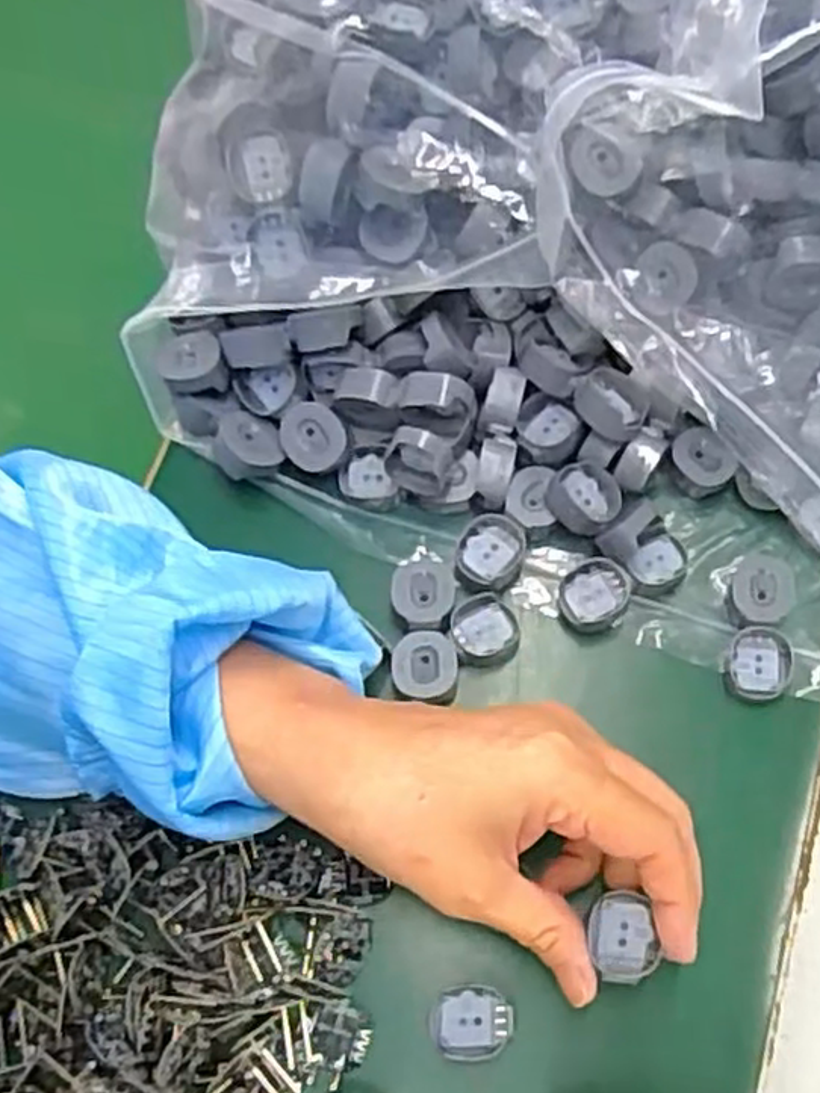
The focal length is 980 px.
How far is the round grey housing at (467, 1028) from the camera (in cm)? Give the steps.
Endpoints: (431, 1024), (513, 1023)
Physical size ≈ 2.9 cm
Size in the image = √((513 − 431)² + (1024 − 1023)²) = 82 px
Distance = focal length × physical size ÷ size in the image = 980 × 2.9 ÷ 82 = 34.7 cm
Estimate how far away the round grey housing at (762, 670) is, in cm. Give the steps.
Endpoints: (757, 627), (757, 705)
Physical size ≈ 3.1 cm
Size in the image = 705 − 627 = 78 px
Distance = focal length × physical size ÷ size in the image = 980 × 3.1 ÷ 78 = 38.9 cm
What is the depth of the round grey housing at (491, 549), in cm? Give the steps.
Endpoints: (491, 514), (491, 593)
Physical size ≈ 3.2 cm
Size in the image = 593 − 514 = 79 px
Distance = focal length × physical size ÷ size in the image = 980 × 3.2 ÷ 79 = 39.7 cm
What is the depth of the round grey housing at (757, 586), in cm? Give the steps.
Endpoints: (759, 553), (759, 626)
Physical size ≈ 3.0 cm
Size in the image = 626 − 553 = 73 px
Distance = focal length × physical size ÷ size in the image = 980 × 3.0 ÷ 73 = 40.3 cm
